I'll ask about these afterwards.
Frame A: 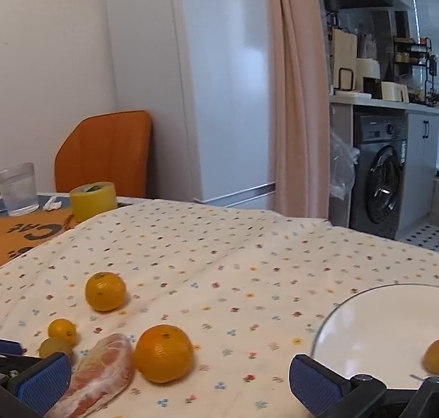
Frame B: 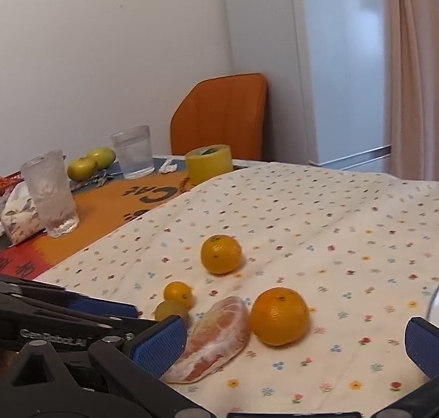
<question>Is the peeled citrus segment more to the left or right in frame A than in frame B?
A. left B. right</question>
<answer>A. left</answer>
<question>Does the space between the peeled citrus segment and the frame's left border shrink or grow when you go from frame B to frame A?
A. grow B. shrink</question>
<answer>B. shrink</answer>
